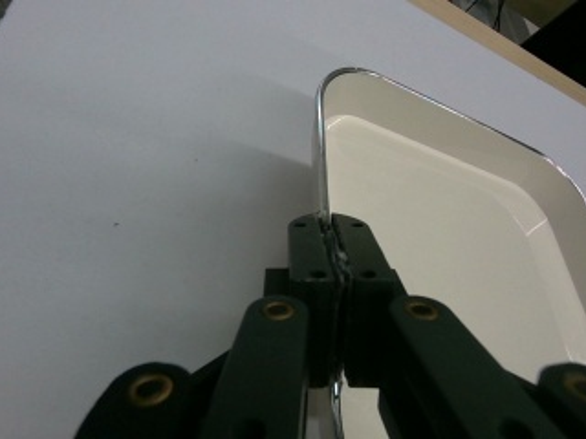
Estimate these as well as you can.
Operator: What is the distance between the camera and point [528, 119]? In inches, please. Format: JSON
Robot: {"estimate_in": 13.8}
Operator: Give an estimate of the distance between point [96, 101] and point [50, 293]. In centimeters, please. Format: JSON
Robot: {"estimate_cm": 8.0}
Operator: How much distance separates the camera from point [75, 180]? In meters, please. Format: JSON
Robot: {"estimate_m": 0.145}
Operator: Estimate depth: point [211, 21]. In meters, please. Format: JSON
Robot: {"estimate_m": 0.211}
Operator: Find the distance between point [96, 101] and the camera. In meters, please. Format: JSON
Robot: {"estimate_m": 0.162}
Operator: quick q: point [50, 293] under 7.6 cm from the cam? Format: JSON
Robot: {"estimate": false}
